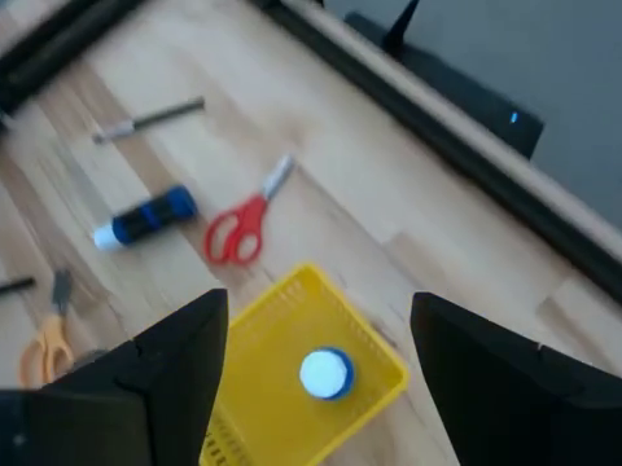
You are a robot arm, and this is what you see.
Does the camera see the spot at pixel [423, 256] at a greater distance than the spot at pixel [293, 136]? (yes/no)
no
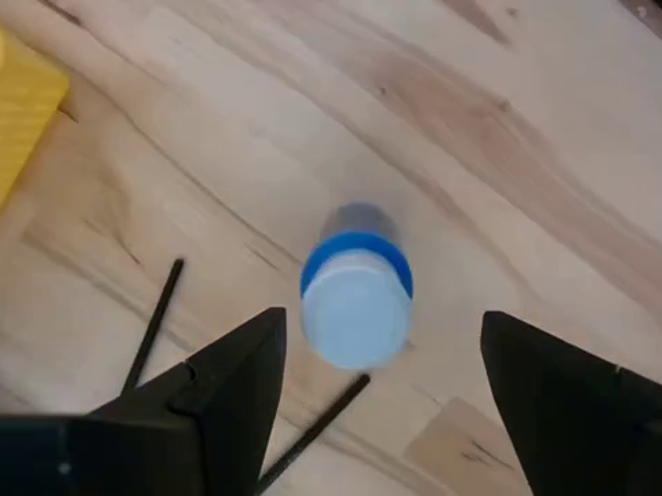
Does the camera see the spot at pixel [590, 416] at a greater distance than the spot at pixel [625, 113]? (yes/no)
no
